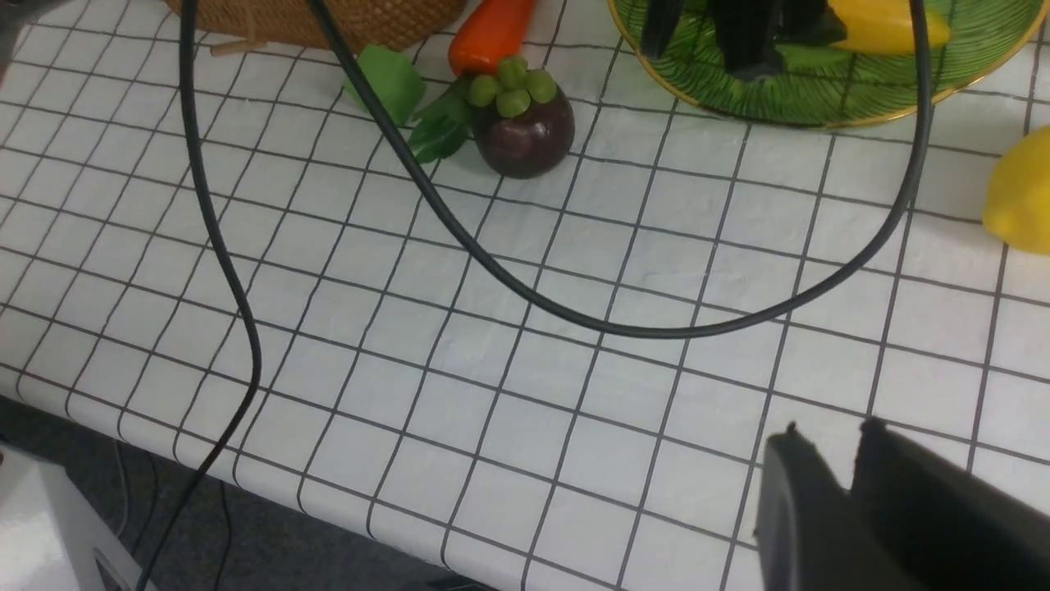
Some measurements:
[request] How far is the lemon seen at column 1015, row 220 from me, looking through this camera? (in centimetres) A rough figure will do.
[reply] Approx. 35 centimetres.
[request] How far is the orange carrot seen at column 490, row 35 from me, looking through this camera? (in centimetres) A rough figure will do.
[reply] Approx. 48 centimetres.
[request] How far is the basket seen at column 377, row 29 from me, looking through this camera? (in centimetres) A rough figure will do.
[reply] Approx. 52 centimetres.
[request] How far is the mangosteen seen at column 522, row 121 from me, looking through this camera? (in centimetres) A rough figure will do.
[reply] Approx. 43 centimetres.
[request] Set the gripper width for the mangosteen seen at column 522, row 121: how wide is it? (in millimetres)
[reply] Approx. 59 millimetres.
